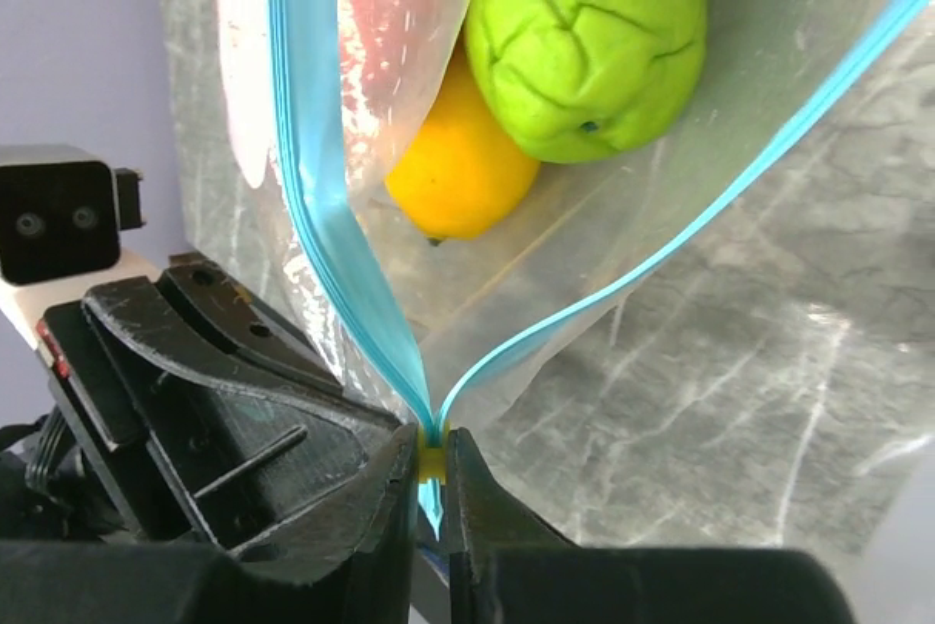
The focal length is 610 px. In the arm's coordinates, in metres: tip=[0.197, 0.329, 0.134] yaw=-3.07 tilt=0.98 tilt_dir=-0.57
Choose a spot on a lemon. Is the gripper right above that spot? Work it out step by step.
Lemon: pixel (464, 173)
Where the gripper would land: (432, 441)
Offset right in the picture ≈ -0.069 m (measured parallel to the ground, though from here the point appears right of the landing spot)
Offset up in the picture ≈ 0.058 m
Picture right, in the arm's axes = (cos(yaw), sin(yaw)) = (cos(-3.07), sin(-3.07)) = (-0.997, -0.072)
Picture up, in the arm's axes = (-sin(yaw), cos(yaw)) = (0.072, -0.997)
Move = offset right × picture right + offset up × picture up = -0.069 × (-0.997, -0.072) + 0.058 × (0.072, -0.997) = (0.073, -0.053) m
Goal = tip + move = (0.197, 0.329) + (0.073, -0.053) = (0.270, 0.276) m
Length of the move = √(0.073² + (-0.053)²) = 0.090 m
Lined up (within 0.02 m)? 0.090 ≥ 0.02, so no
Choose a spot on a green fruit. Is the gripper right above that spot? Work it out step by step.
Green fruit: pixel (584, 80)
Where the gripper would land: (432, 441)
Offset right in the picture ≈ -0.006 m (measured parallel to the ground, though from here the point appears right of the landing spot)
Offset up in the picture ≈ 0.084 m
Picture right, in the arm's axes = (cos(yaw), sin(yaw)) = (cos(-3.07), sin(-3.07)) = (-0.997, -0.072)
Picture up, in the arm's axes = (-sin(yaw), cos(yaw)) = (0.072, -0.997)
Move = offset right × picture right + offset up × picture up = -0.006 × (-0.997, -0.072) + 0.084 × (0.072, -0.997) = (0.012, -0.083) m
Goal = tip + move = (0.197, 0.329) + (0.012, -0.083) = (0.209, 0.246) m
Length of the move = √(0.012² + (-0.083)²) = 0.084 m
Lined up (within 0.02 m)? 0.084 ≥ 0.02, so no
